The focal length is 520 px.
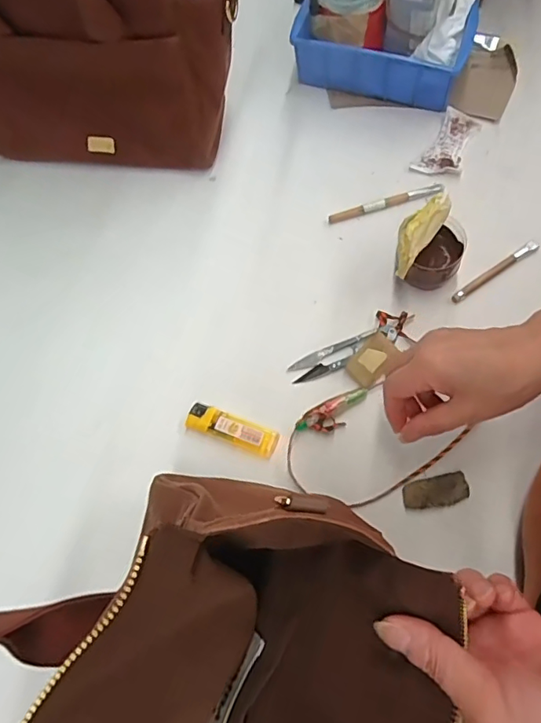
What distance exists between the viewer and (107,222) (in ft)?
1.949

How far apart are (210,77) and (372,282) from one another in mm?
253

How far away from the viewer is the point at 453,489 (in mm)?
412

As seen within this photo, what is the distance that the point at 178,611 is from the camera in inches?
10.34

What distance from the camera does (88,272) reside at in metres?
0.588

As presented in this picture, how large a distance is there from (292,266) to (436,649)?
0.366m

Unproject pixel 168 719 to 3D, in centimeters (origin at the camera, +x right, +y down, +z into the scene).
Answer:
(-4.1, 15.3, 25.1)

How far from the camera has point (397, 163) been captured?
550 mm

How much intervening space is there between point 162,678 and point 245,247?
0.391 m

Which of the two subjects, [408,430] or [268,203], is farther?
[268,203]

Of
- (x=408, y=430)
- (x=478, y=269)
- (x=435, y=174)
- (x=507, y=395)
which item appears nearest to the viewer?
(x=507, y=395)

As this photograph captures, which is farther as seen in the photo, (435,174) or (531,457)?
(435,174)

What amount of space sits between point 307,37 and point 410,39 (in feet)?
0.396

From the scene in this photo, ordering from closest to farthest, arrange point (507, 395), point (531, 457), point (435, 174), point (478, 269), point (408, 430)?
point (507, 395) < point (408, 430) < point (531, 457) < point (478, 269) < point (435, 174)

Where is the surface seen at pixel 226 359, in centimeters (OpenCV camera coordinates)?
(-3.8, -0.5, 51.0)

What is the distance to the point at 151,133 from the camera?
1.779 feet

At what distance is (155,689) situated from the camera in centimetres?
25.0

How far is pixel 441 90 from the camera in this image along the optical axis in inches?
21.31

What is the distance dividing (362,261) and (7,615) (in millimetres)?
392

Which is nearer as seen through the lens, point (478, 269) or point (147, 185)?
point (478, 269)

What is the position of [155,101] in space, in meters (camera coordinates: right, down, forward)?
(-0.110, -0.257, 0.511)

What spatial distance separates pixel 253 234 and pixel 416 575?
38.4 centimetres

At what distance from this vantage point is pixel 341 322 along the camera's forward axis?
1.617ft
